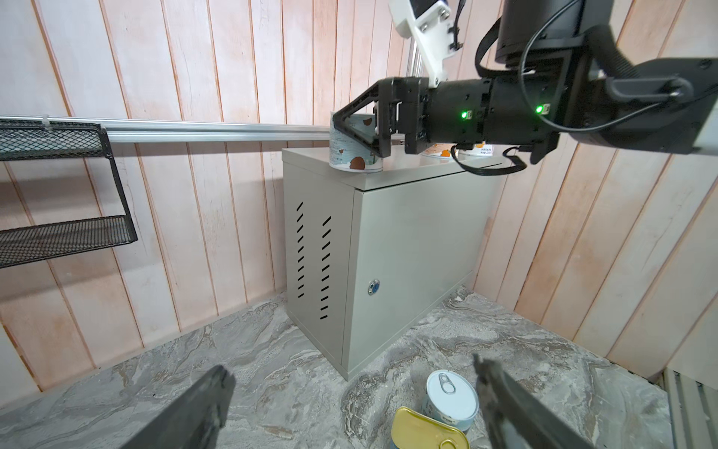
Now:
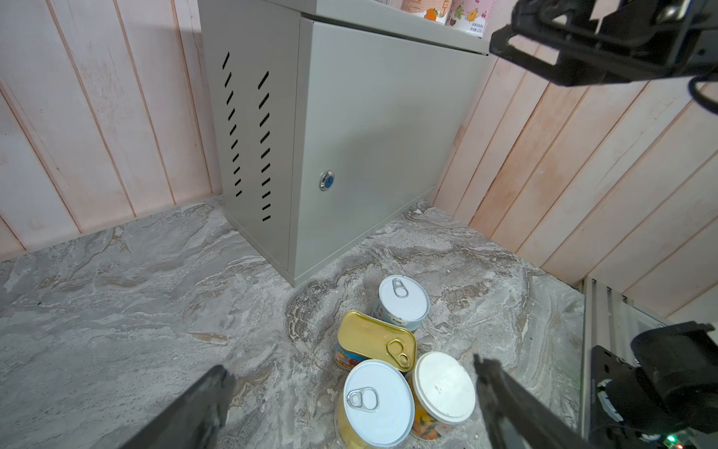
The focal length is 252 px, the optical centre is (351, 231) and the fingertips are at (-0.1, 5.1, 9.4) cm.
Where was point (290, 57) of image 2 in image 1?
[346, 210]
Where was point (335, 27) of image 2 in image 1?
[378, 190]
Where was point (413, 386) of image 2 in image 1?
out of view
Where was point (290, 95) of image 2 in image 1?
[346, 233]
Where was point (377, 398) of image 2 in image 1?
out of view
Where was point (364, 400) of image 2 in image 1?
out of view
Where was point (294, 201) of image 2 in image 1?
[348, 306]
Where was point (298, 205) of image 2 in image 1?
[352, 310]
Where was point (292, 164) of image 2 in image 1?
[347, 280]
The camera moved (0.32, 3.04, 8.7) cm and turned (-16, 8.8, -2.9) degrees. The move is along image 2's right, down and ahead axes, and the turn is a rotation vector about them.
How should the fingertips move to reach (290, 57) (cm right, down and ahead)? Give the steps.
Match in image 1: (346, 210)
Lens distortion: small, but non-square pixels can throw off triangulation
Depth by eye ≈ 23.9 cm
Right of the camera ≈ -5.8 cm
Down from the camera ≈ -15.4 cm
Offset = (right, down, depth) - fingertips = (-5.8, -15.4, 23.9) - (-0.1, 5.1, 9.4) = (-5.7, -20.5, 14.5) cm
Between the fingers? no
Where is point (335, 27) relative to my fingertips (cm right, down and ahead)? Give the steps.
Match in image 1: (378, 190)
Lens distortion: small, but non-square pixels can throw off triangulation
Depth by eye ≈ 22.7 cm
Right of the camera ≈ -1.5 cm
Down from the camera ≈ -17.2 cm
Offset = (right, down, depth) - fingertips = (-1.5, -17.2, 22.7) - (-0.1, 5.1, 9.4) = (-1.4, -22.3, 13.3) cm
Between the fingers? no
